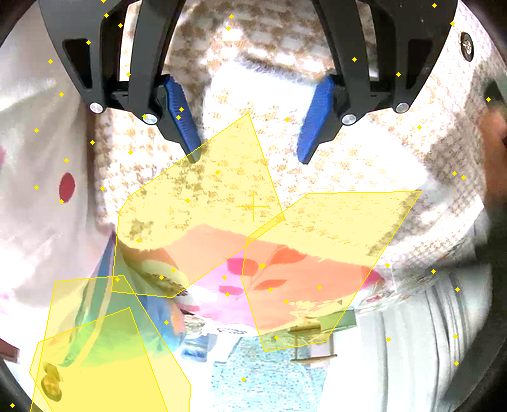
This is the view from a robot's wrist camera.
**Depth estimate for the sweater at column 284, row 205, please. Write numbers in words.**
six inches

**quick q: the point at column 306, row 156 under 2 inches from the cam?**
no

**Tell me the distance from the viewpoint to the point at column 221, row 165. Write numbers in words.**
five inches

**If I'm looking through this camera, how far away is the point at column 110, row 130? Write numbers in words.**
four inches

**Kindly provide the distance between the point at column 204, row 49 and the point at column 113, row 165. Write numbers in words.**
four inches

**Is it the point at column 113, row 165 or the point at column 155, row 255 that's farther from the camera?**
the point at column 155, row 255

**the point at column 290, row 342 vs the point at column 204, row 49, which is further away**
the point at column 290, row 342

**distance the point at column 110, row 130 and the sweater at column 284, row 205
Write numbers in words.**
five inches

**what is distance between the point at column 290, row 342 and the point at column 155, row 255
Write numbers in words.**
eighty-two inches

